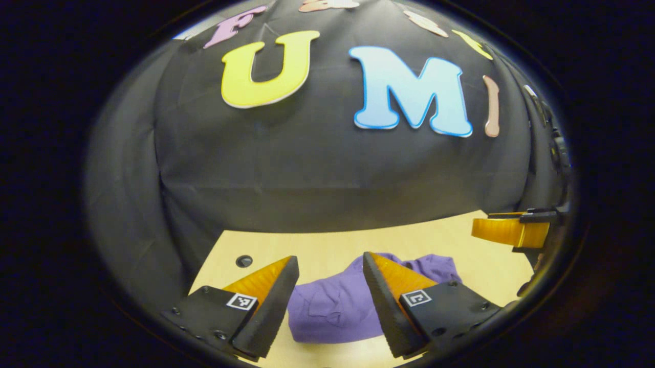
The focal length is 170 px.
depth from camera for the table at (317, 247)
No need to be exact. Somewhere near 47 centimetres.
How far is the surface at (351, 224) from where the picture was taken? No need to be exact. It's 52 centimetres away.
Is the surface at (380, 73) or the purple garment at (332, 309) the nearer one? The purple garment at (332, 309) is closest.
Give me the depth of the surface at (190, 190). No need to be exact. It's roughly 51 centimetres from the lens.
Tell me the distance from the viewpoint to the surface at (343, 90). No need to be exact. Around 35 centimetres.
Find which of the surface at (295, 151) and the surface at (420, 221) lies farther from the camera. The surface at (420, 221), I'd say.
